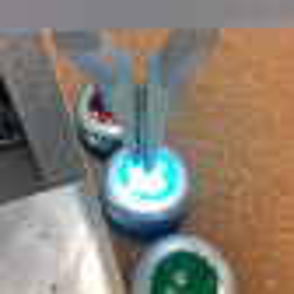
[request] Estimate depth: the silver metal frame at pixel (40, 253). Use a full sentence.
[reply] The silver metal frame at pixel (40, 253) lies at roughly 69.5 centimeters from the camera.
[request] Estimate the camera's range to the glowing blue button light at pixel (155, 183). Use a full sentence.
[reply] The distance between the camera and the glowing blue button light at pixel (155, 183) comes out to 26.2 centimeters.
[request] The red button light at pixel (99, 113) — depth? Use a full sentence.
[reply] From the viewpoint of this photo, the red button light at pixel (99, 113) is 30.1 centimeters away.
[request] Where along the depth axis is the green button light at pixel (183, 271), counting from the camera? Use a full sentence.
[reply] Measured from the camera, the green button light at pixel (183, 271) is 23.2 centimeters away.
